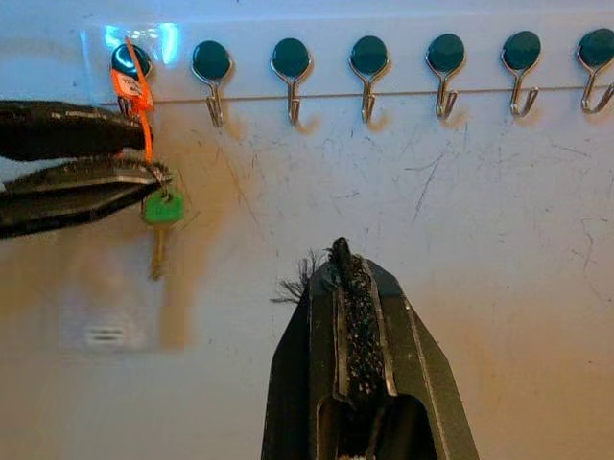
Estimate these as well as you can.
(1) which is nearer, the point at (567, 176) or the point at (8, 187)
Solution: the point at (8, 187)
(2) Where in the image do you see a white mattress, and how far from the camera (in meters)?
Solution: I can't spot any white mattress.
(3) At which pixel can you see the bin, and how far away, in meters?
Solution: This photo doesn't show any bin.
